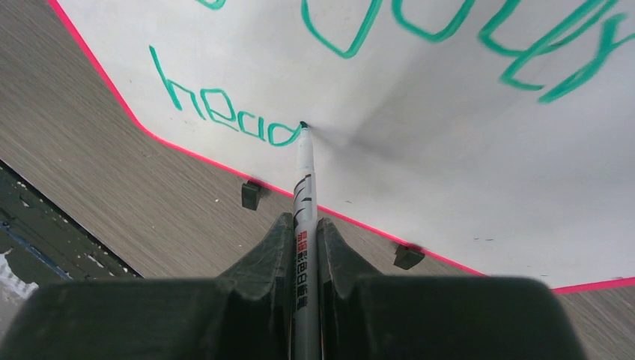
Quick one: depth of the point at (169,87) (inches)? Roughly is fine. 8 in.
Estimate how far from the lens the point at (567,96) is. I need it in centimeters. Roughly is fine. 10 cm.
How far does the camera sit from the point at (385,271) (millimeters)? 300 mm.
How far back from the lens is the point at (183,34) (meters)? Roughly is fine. 0.15 m.
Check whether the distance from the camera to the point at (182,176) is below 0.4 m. Yes.
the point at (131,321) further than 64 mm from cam No.
